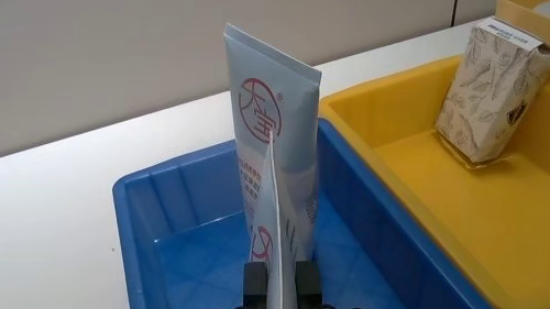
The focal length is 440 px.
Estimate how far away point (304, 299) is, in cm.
16.0
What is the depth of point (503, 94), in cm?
35.2
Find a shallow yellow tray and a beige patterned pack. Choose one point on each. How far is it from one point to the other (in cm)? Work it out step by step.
Shallow yellow tray: at (526, 223), depth ~ 34.6 cm
Beige patterned pack: at (506, 64), depth ~ 34.4 cm
Difference across the image ~ 12.9 cm
Depth difference = 34.6 - 34.4 = 0.2 cm
Straight-line distance = sqrt(difference across the image**2 + depth difference**2) = sqrt(12.9**2 + 0.2**2) = 12.9 cm
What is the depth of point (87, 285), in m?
0.36
